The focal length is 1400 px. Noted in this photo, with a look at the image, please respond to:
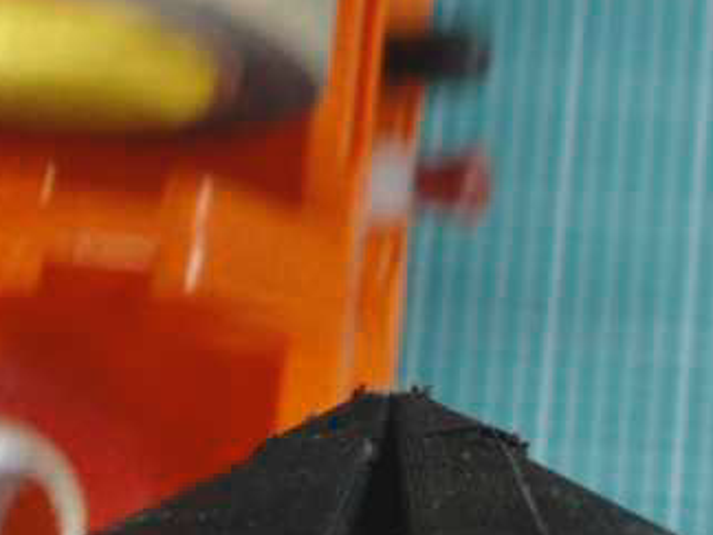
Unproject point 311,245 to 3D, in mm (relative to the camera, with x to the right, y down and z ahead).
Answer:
(-8, -4, 261)

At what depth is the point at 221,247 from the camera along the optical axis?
241 millimetres

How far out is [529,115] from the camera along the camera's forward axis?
0.539 meters

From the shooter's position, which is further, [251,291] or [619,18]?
[619,18]

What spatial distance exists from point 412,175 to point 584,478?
188mm

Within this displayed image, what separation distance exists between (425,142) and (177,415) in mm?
269

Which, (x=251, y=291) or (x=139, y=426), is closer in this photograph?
(x=251, y=291)

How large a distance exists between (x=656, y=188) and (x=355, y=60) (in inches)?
10.67

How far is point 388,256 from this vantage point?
1.196ft

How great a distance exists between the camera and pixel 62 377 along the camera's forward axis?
0.965 feet

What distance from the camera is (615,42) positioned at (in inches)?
21.39

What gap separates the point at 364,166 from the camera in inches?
11.15

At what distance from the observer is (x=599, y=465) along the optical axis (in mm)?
504

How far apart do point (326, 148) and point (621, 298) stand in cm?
26.6

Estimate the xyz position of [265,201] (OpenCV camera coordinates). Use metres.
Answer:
(-0.019, -0.014, 0.297)

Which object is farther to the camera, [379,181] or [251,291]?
[379,181]

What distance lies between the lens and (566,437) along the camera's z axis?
1.665ft

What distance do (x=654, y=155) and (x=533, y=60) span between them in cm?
6.0

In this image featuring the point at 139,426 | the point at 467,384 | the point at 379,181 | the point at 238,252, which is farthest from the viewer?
the point at 467,384

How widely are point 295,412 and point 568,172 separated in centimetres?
28.9

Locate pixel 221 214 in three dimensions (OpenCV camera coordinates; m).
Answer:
(-0.023, -0.009, 0.242)

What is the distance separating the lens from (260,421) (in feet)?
0.929

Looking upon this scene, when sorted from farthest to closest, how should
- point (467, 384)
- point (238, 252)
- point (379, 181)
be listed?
point (467, 384) → point (379, 181) → point (238, 252)
